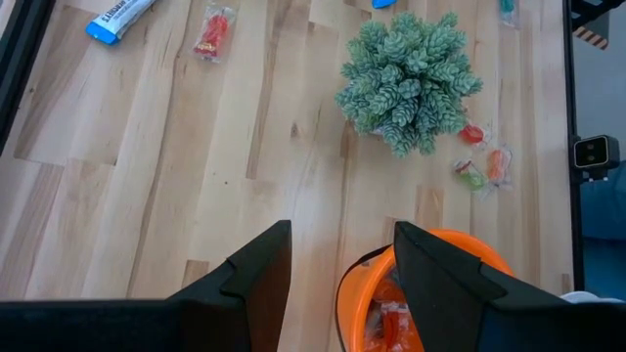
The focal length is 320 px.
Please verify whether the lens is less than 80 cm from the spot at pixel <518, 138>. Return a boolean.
True
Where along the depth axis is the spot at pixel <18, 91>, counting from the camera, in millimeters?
308 mm.
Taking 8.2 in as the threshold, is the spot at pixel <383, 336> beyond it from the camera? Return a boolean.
True
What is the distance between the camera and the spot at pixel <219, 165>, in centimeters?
35.4 cm.
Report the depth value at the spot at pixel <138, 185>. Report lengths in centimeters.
32.8 cm.
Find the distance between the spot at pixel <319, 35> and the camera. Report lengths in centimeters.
41.6 cm.
